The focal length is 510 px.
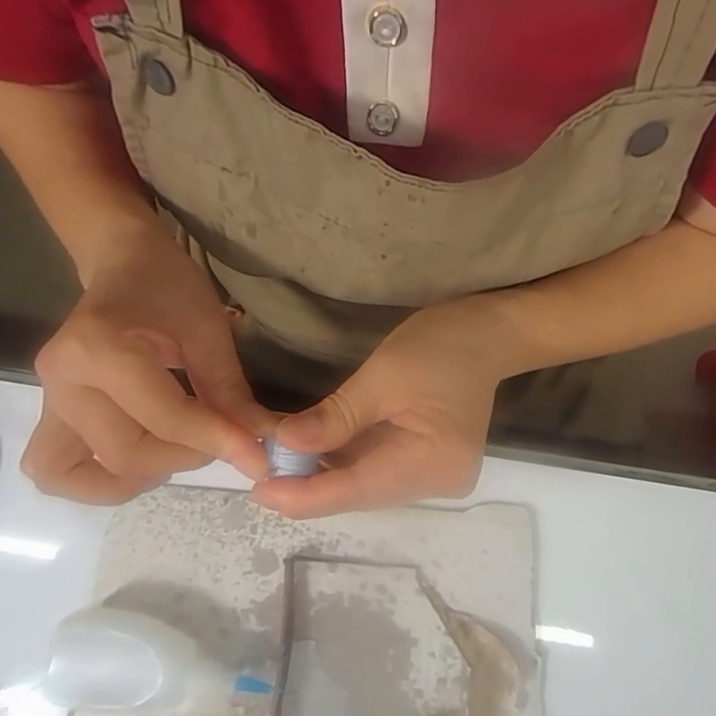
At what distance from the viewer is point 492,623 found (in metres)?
0.255

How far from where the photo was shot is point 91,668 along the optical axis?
9.50 inches

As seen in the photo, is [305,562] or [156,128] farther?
[305,562]

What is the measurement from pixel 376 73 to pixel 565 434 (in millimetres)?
290

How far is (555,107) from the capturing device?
0.188m

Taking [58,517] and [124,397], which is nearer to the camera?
[124,397]

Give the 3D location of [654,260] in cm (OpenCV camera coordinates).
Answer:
(15.1, -4.9, 25.6)

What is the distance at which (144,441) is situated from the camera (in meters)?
0.193

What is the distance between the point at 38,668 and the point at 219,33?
12.28 inches

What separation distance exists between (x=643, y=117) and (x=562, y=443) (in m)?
0.259

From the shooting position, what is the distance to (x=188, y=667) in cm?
24.4

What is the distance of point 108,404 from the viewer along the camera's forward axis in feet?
0.627

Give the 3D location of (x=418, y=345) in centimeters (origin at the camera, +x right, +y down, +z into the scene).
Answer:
(2.5, -0.5, 20.9)

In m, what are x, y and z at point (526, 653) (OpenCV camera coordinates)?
(0.085, 0.149, 0.250)

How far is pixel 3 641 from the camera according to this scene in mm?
274

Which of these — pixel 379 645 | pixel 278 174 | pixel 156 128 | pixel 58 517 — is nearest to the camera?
pixel 278 174

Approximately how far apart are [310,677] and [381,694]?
0.036 m

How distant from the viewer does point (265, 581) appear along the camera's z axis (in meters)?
0.271

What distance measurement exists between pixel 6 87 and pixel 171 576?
0.282 m

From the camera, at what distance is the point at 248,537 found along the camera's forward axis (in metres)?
0.278

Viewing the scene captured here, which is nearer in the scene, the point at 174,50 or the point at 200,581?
the point at 174,50

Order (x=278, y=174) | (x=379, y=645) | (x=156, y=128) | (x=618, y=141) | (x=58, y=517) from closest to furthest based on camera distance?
(x=618, y=141) → (x=278, y=174) → (x=156, y=128) → (x=379, y=645) → (x=58, y=517)
